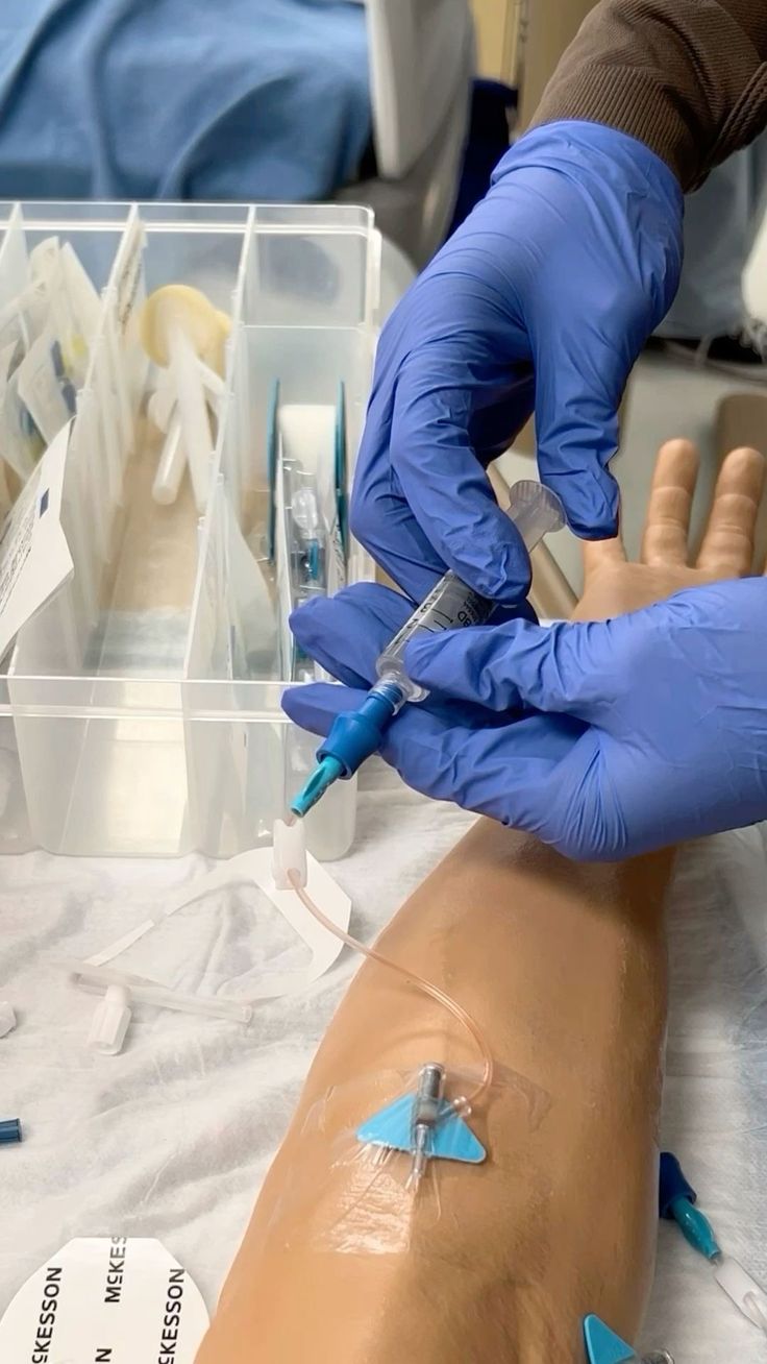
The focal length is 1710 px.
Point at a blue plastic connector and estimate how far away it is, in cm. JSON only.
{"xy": [349, 744], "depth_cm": 43.3}
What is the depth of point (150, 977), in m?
0.509
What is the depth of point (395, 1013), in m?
0.452
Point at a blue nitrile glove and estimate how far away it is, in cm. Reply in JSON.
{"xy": [515, 355], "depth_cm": 53.7}
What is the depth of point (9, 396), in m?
0.636
